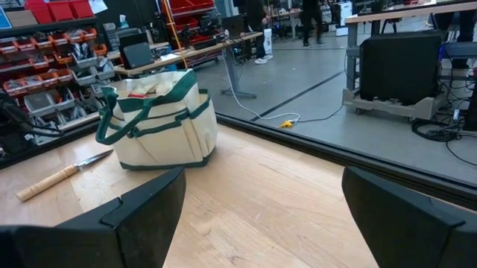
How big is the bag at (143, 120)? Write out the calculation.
True size ≈ 17.7 cm
Opposite edges: (99, 124), (215, 116)
Apparent size = √((215 - 99)² + (124 - 116)²) = 116 px
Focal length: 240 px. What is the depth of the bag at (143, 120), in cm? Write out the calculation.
Depth = focal length · true size / apparent size = 240 · 17.7 / 116 = 36.6 cm
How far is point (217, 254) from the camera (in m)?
0.255
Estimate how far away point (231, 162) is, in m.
0.407
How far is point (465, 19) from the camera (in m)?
2.050
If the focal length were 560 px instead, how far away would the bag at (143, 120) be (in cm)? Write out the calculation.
Depth = focal length · true size / apparent size = 560 · 17.7 / 116 = 85.4 cm
